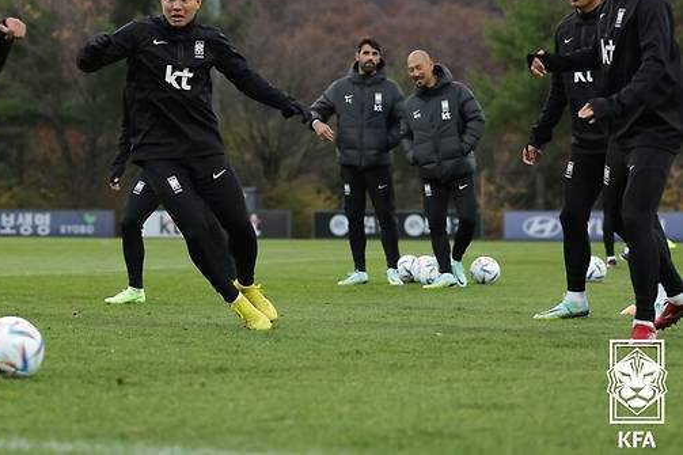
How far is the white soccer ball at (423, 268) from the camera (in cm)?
1626.6
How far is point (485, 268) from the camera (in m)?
16.45
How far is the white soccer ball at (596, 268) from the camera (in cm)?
1709.4
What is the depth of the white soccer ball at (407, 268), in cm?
1649.2
